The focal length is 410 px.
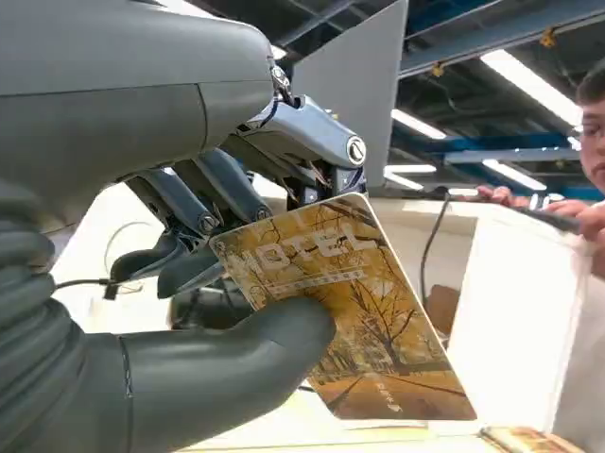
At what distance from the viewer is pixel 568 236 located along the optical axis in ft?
1.661

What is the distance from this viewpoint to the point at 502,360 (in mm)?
482

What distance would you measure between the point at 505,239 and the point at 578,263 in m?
0.155

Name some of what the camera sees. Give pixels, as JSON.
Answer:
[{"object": "yellow hotel card", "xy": [352, 304]}]

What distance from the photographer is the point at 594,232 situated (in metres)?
0.510

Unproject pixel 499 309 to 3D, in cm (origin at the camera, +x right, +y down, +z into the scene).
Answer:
(23.3, 9.8, 47.0)

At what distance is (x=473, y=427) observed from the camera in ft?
1.534

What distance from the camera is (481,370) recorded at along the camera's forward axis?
1.532 feet

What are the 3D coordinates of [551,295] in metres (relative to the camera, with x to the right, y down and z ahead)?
(0.321, 0.089, 0.508)

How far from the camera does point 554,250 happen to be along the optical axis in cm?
50.0

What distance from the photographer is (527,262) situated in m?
0.481

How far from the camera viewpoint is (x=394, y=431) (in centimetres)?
42.2
